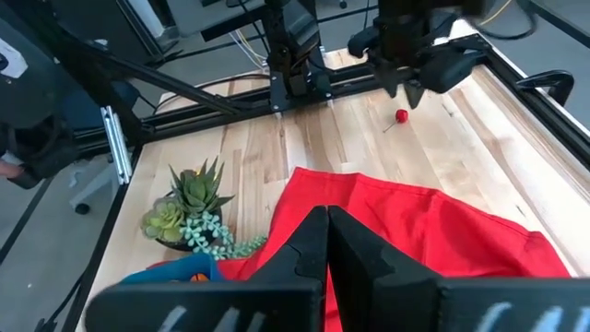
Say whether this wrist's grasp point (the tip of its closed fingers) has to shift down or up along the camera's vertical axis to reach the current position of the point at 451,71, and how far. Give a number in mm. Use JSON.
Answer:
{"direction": "up", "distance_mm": 135}

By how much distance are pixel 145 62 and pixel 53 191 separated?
1.438m

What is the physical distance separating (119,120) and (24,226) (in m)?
1.806

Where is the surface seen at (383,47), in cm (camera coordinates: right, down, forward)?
(11.5, -16.6, 41.7)

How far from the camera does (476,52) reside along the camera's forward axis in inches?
23.01

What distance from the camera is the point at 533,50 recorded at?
194.6 cm

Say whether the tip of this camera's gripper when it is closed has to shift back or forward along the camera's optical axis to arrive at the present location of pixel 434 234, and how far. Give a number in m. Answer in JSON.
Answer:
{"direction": "forward", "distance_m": 0.273}

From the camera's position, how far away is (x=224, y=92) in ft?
2.349

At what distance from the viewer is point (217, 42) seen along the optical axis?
283.5 centimetres

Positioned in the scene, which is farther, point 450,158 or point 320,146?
point 320,146

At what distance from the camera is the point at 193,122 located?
646 mm

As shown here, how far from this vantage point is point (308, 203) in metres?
0.460

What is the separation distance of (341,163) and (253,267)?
8.49 inches

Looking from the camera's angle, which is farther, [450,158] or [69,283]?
[69,283]

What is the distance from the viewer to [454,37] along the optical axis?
65.8 cm

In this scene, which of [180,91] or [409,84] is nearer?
[409,84]

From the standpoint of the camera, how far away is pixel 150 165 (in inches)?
23.72

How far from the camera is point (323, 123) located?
575mm

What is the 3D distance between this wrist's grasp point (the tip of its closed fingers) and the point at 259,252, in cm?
32.8

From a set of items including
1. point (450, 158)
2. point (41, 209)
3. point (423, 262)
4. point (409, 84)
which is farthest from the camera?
point (41, 209)

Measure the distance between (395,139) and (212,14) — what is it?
729 mm

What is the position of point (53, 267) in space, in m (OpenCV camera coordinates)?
(-1.281, 0.524, 1.530)

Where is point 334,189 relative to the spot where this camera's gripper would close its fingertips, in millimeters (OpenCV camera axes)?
(41, 17, 357)

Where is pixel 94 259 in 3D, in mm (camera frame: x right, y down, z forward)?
(-333, 150, 478)

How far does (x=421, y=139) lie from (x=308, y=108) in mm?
232

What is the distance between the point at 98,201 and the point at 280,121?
1.680 metres

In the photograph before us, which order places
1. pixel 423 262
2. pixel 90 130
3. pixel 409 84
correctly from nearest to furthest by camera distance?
pixel 423 262 → pixel 409 84 → pixel 90 130
